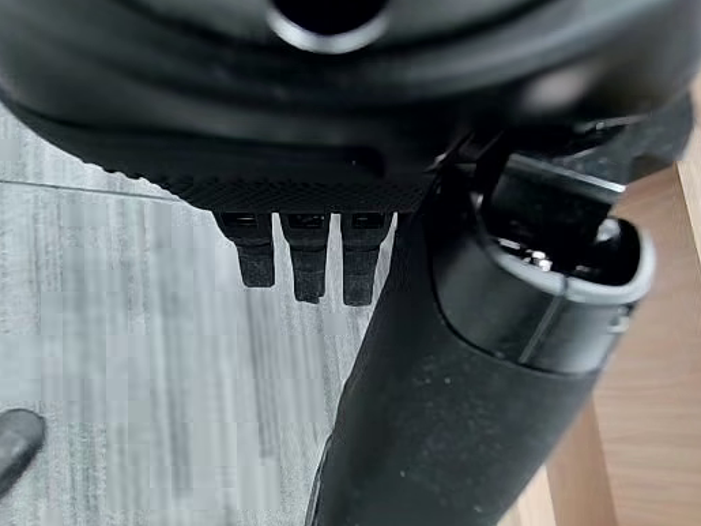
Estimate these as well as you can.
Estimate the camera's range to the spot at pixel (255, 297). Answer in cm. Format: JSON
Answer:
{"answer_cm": 67.9}
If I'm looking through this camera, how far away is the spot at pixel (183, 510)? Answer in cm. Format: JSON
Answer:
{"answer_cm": 55.3}
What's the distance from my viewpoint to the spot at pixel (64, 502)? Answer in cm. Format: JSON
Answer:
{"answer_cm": 48.8}
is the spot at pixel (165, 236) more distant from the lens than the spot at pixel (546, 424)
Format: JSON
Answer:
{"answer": true}
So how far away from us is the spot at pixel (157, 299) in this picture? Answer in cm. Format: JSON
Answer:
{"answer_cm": 59.7}
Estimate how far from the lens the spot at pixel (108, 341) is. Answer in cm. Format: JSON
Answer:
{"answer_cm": 55.0}
